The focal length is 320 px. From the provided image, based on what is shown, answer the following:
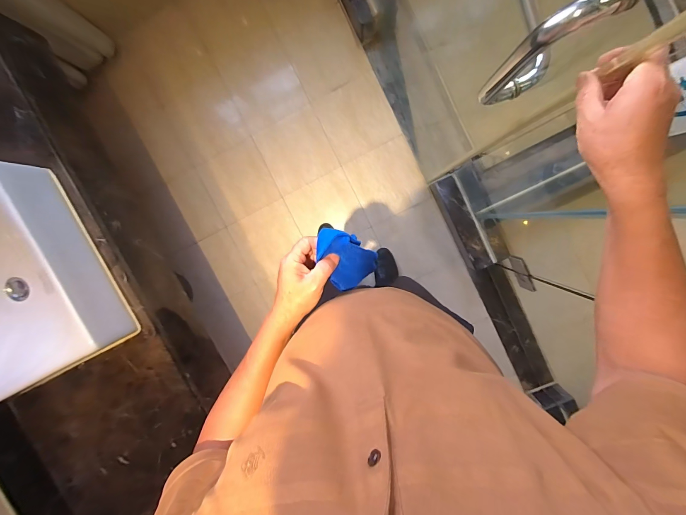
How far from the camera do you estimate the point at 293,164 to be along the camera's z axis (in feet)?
4.53

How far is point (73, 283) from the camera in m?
0.72

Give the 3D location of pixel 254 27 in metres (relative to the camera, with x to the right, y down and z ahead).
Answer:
(-0.374, -0.973, 1.350)

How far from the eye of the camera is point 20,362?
77.4cm

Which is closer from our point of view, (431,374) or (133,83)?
(431,374)

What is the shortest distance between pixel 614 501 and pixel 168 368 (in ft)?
2.93

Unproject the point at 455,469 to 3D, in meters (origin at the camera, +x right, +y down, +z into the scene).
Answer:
(0.075, 0.141, 0.212)

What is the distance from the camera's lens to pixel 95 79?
1.30 m

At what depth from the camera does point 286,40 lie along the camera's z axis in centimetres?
135.0

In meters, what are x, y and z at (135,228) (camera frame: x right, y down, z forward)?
(-0.615, -0.085, 0.946)

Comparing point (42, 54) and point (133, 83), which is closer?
point (42, 54)

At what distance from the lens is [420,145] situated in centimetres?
135.2

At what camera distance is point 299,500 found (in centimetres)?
21.2

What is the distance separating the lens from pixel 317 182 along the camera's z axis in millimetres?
1395

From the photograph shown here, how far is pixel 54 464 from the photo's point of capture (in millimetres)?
877

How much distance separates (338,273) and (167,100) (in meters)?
1.34

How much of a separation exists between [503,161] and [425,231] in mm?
464

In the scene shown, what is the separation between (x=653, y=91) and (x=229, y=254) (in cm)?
142.3

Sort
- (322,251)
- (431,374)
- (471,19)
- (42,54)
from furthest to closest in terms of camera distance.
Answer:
(471,19)
(42,54)
(322,251)
(431,374)

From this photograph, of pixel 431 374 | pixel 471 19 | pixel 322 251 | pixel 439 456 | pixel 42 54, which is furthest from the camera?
pixel 471 19

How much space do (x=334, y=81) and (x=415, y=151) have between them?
45.7cm

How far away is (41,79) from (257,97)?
2.437 ft

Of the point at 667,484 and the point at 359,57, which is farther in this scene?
the point at 359,57
